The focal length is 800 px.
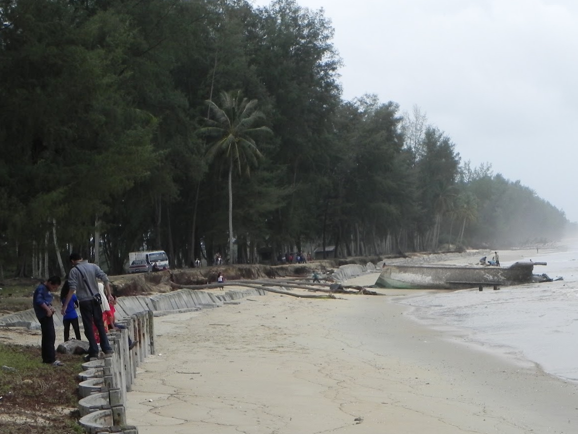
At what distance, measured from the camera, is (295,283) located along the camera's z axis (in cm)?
3996

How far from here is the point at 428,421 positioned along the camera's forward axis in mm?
9514

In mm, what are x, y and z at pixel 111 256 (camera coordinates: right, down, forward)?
(-13421, 2997, 60664)

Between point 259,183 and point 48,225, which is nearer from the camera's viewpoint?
point 48,225

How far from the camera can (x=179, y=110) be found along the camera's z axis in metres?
42.7

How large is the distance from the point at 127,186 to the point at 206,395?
694 inches

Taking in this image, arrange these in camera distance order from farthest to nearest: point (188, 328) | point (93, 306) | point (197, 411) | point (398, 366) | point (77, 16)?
point (77, 16)
point (188, 328)
point (398, 366)
point (93, 306)
point (197, 411)

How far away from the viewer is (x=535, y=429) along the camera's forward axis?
9.29 metres

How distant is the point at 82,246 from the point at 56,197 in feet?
33.9

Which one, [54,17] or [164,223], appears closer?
[54,17]

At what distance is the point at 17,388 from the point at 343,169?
67.1m

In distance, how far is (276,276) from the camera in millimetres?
49911

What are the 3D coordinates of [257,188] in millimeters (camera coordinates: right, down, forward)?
(-2135, -1917, 53950)

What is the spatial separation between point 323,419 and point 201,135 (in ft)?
138

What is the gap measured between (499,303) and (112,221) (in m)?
27.4

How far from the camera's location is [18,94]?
24.7 meters

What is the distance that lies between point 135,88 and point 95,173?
10.7 m

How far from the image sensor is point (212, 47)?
48316 mm

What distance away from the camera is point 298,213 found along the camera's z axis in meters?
63.5

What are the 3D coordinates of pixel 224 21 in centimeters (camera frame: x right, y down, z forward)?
(-386, -1164, 4815)

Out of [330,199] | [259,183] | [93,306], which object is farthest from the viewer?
[330,199]

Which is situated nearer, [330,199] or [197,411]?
[197,411]

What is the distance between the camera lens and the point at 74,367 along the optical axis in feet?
38.8
